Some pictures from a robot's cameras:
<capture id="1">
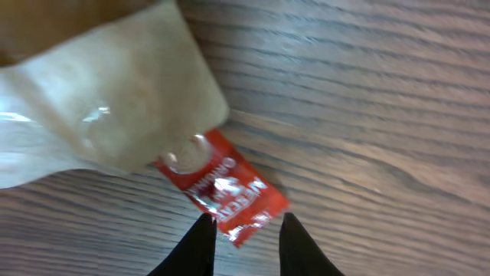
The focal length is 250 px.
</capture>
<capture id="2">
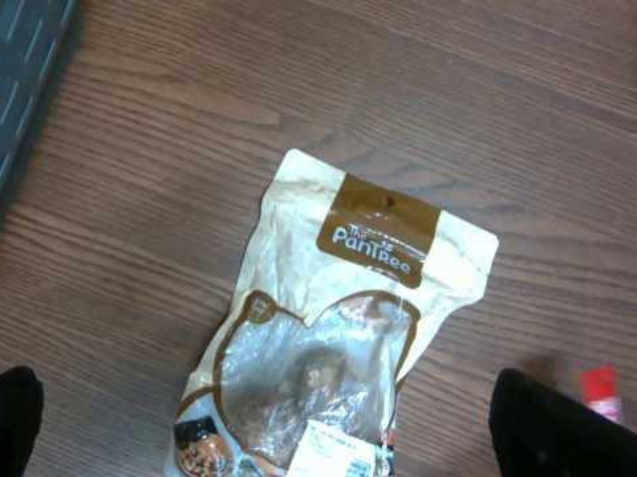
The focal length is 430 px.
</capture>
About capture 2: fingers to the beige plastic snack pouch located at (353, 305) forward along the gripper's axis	15.7cm.
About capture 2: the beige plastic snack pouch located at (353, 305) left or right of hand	Right.
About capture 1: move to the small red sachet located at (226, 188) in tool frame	Left 0.7cm / up 0.6cm / forward 1.6cm.
